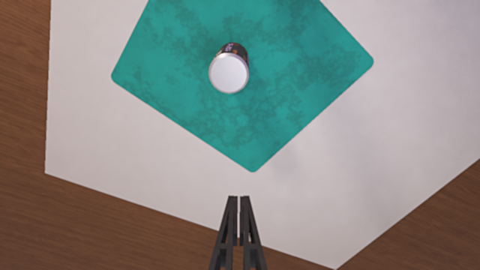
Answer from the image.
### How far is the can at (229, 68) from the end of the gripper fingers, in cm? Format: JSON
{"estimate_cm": 28.1}

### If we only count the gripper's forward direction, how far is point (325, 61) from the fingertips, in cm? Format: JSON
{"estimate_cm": 39.7}

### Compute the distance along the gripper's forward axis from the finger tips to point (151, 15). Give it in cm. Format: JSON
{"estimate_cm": 40.8}

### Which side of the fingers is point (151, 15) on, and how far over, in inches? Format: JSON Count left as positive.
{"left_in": 6.8}

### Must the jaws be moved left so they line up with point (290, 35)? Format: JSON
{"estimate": false}

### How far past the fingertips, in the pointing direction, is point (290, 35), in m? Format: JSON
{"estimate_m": 0.400}

